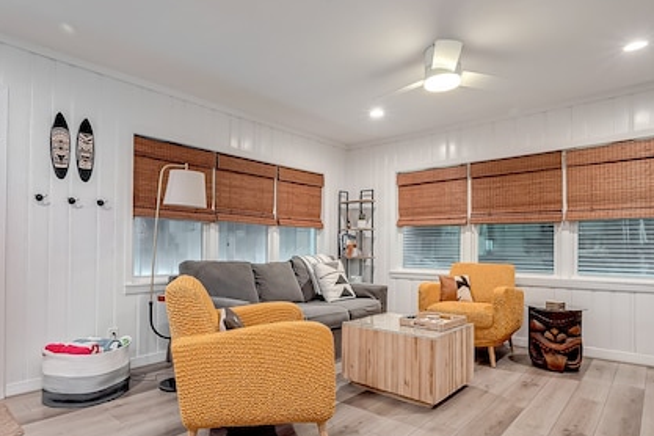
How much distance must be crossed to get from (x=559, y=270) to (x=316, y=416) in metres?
3.52

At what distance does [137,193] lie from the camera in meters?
3.37

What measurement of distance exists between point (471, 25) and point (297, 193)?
2.73 m

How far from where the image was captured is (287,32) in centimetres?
286

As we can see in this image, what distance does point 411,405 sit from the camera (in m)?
2.75

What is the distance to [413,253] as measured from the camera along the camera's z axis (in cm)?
540

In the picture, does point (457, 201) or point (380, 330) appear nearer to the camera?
point (380, 330)

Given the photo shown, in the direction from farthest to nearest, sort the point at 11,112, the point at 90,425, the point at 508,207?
the point at 508,207 → the point at 11,112 → the point at 90,425

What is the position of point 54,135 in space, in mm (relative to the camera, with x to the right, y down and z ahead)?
(-2053, -616, 2845)

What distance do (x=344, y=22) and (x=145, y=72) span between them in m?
1.74

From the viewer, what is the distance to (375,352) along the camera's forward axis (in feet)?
9.54

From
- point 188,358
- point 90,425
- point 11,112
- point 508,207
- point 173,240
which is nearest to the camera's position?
point 188,358

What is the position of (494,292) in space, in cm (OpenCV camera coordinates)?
(146, 69, 389)

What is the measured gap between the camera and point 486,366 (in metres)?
3.78

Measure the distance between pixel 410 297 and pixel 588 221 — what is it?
1952 millimetres

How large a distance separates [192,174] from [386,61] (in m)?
1.75

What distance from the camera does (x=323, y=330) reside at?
6.33 feet

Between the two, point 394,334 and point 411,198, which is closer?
point 394,334

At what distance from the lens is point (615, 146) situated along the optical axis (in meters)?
4.25

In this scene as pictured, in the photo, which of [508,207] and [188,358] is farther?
[508,207]

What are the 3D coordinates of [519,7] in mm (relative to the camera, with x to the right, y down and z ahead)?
(1118, -1246, 2722)

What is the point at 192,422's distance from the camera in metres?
1.72

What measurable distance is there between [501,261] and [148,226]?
3.77m
